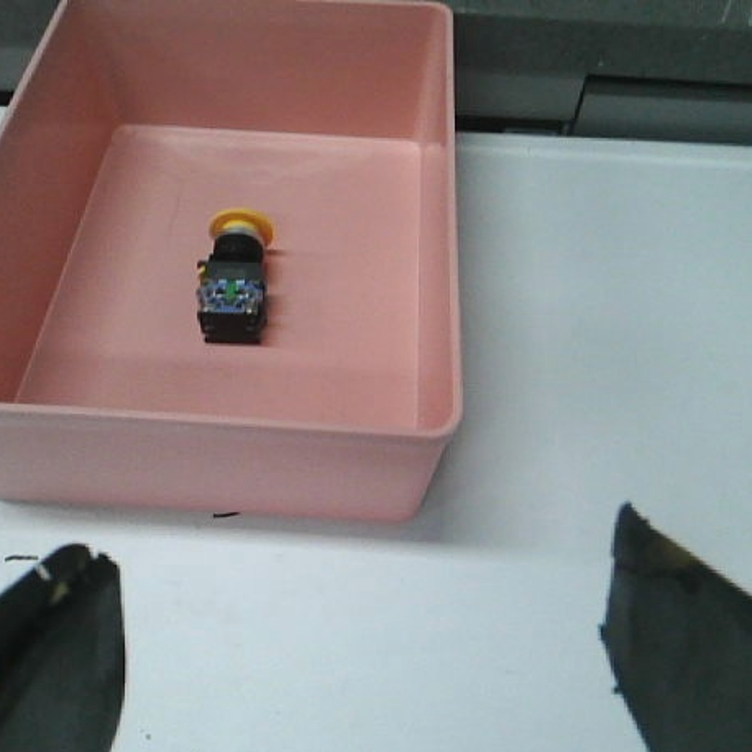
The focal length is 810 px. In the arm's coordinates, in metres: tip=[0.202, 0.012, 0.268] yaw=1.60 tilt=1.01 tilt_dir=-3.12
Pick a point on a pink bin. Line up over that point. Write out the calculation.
Pink bin: pixel (46, 357)
Going straight down, the gripper lands: below the image
Error right in the image: about -0.172 m
Error up in the image: about 0.241 m
Image right, in the arm's axes = (cos(yaw), sin(yaw)) = (cos(1.60), sin(1.60)) = (-0.029, 1.000)
Image up, in the arm's axes = (-sin(yaw), cos(yaw)) = (-1.000, -0.029)
Move = error right * image right + error up * image up = -0.172 * (-0.029, 1.000) + 0.241 * (-1.000, -0.029) = (-0.236, -0.179) m
Target = tip + move = (0.202, 0.012) + (-0.236, -0.179) = (-0.034, -0.167) m
Length of the move = sqrt((-0.236)^2 + (-0.179)^2) = 0.296 m
Lined up already (within 0.02 m)? 0.296 >= 0.02, so no
